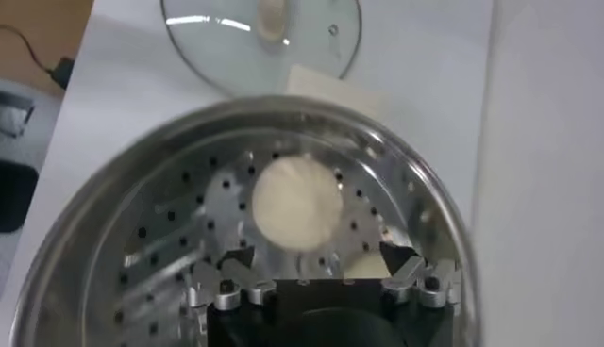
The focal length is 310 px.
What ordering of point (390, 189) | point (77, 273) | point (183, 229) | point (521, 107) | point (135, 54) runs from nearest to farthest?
point (77, 273) → point (183, 229) → point (390, 189) → point (135, 54) → point (521, 107)

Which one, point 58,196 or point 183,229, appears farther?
point 58,196

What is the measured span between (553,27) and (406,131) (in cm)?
24.4

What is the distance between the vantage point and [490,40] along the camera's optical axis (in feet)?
1.648

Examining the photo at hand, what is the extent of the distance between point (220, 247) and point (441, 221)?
17.4 cm

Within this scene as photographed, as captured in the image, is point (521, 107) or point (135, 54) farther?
point (521, 107)

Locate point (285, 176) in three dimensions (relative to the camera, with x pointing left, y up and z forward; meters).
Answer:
(0.015, 0.000, 0.238)

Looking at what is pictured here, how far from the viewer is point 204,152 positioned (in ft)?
0.847

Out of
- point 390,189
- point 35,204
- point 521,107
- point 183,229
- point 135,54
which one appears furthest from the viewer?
point 521,107

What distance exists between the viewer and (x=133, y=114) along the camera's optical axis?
1.272ft

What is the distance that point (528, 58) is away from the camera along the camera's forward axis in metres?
0.455

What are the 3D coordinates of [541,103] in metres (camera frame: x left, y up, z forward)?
(-0.321, 0.101, 0.422)

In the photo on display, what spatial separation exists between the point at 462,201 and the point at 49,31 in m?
1.312

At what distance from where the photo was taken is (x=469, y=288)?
0.217 meters

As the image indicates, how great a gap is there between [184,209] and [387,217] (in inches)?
6.95

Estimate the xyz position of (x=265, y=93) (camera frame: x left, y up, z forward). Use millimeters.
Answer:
(54, 113, 425)

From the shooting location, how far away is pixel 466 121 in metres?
0.477

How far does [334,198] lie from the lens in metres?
0.244

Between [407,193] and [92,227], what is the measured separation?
231mm

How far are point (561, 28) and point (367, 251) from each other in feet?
1.367

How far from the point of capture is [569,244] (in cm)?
35.5

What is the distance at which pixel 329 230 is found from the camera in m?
0.245

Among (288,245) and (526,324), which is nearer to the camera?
(288,245)
